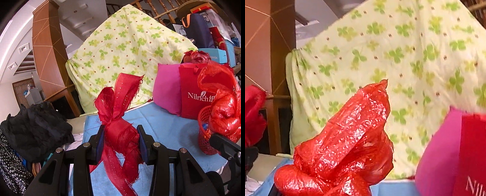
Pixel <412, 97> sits one hundred fourteen centimetres from the camera.
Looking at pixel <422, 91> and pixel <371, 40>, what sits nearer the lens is pixel <422, 91>.
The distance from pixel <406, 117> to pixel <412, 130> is nine centimetres.
